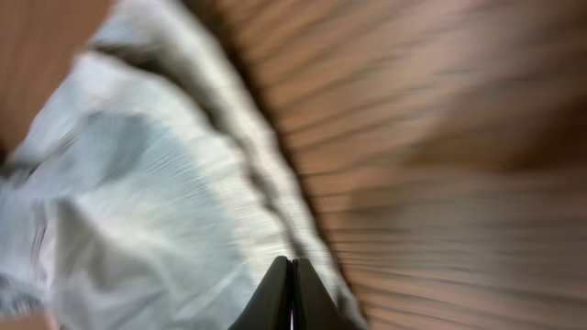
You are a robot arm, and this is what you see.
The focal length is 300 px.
viewer distance to the surface at [366, 165]: 10.7 cm
the surface at [16, 69] z distance from camera: 27.7 cm
the surface at [236, 184] depth: 14.0 cm
depth to the surface at [382, 93]: 9.4 cm
nearest to cam (the surface at [120, 66]|the surface at [331, 148]): The surface at [331, 148]
depth to the surface at [562, 236]: 8.1 cm
